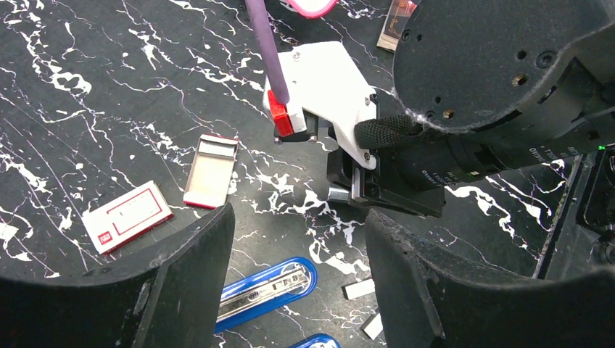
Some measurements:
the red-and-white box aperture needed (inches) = 1.6
